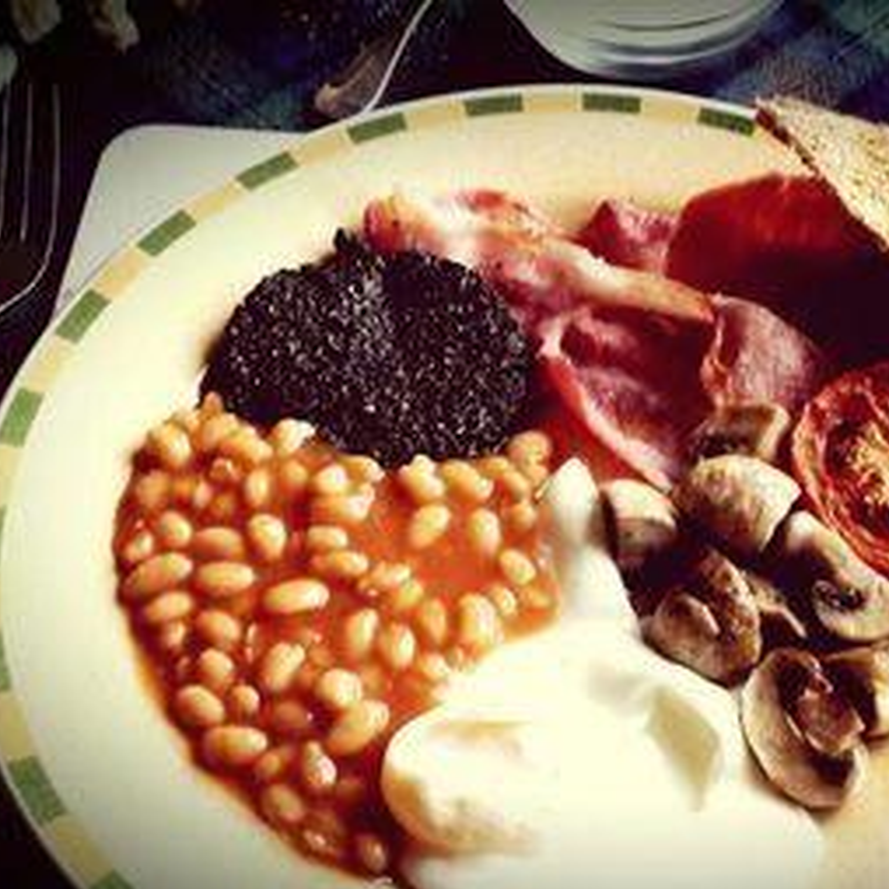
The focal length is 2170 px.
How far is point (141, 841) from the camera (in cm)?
40.1
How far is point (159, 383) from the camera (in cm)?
46.1
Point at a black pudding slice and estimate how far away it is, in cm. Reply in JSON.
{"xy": [376, 355], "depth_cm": 46.6}
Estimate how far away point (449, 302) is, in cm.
47.2
